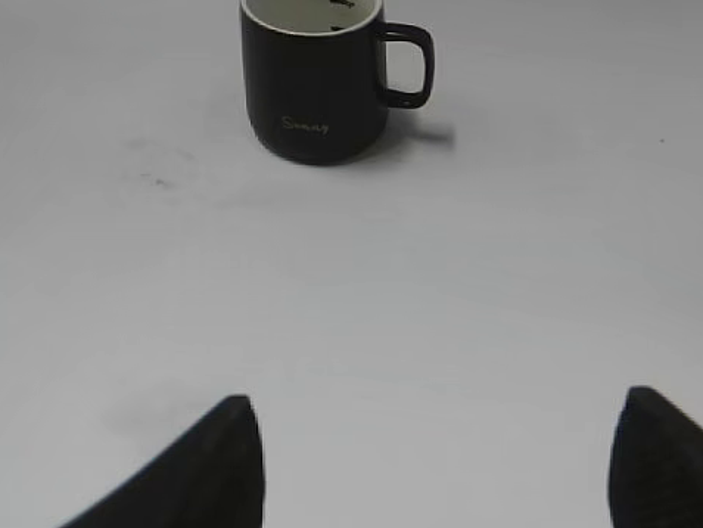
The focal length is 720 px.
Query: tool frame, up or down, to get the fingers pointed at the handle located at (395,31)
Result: It's up.
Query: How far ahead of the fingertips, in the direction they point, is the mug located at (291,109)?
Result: 32.7 centimetres or so.
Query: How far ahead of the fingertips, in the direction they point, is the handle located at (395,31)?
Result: 34.3 centimetres or so.
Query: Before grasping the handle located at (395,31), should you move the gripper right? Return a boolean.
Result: false
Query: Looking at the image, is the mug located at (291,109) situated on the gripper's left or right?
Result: It's left for the mug located at (291,109).
